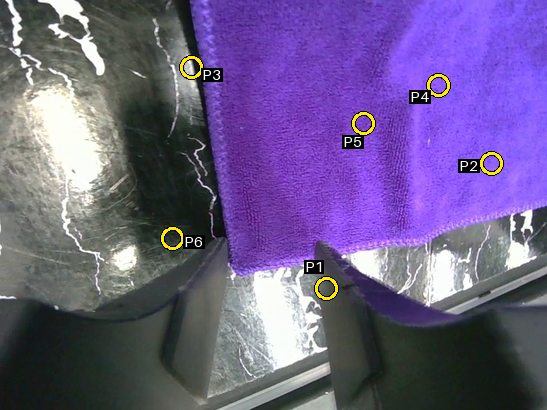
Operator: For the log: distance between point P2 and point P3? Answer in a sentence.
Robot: The distance from point P2 to point P3 is 165 mm.
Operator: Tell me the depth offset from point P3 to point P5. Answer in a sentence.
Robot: The depth of point P5 exceeds that of point P3 by 27 mm.
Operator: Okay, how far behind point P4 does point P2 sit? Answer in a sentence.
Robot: Along the optical axis, point P2 is offset behind point P4 by 29 mm.
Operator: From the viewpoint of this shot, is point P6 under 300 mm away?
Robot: Yes.
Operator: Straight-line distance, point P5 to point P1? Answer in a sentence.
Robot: The 3D distance between point P5 and point P1 comes to 75 mm.
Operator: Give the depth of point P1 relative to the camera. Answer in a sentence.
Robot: Measured from the camera, point P1 is 118 mm away.
